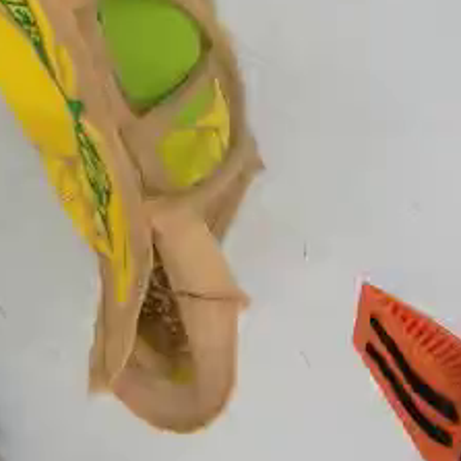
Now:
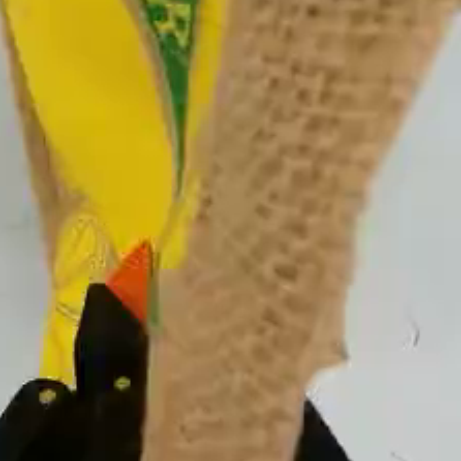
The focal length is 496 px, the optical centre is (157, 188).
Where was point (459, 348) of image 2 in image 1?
[332, 260]
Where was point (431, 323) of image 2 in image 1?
[311, 242]
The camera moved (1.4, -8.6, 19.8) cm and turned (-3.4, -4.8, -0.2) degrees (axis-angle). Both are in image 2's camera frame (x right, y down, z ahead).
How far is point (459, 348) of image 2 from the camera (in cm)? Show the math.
In image 1: (332, 260)
Lens distortion: small
Without the rotation = (332, 260) rotated by (3.4, 4.8, 0.2) degrees = (379, 233)
Parallax in y = 233 − 348 = -115 px
Pixels from centre = 233 − 188 = 45 px
Depth = (focal length × move down − pixels from centre × move ahead) ÷ parallax = (496 × (-8.6) − 45 × 19.8) ÷ (-115) = (-4265.6 − 891) ÷ (-115) = -5156.6 ÷ (-115) = 44.8 cm
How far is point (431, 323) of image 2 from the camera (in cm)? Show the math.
In image 1: (311, 242)
Lens distortion: small
Without the rotation = (311, 242) rotated by (3.4, 4.8, 0.2) degrees = (357, 214)
Parallax in y = 214 − 323 = -109 px
Pixels from centre = 214 − 188 = 26 px
Depth = (focal length × move down − pixels from centre × move ahead) ÷ parallax = (496 × (-8.6) − 26 × 19.8) ÷ (-109) = (-4265.6 − 514.8) ÷ (-109) = -4780.4 ÷ (-109) = 43.9 cm
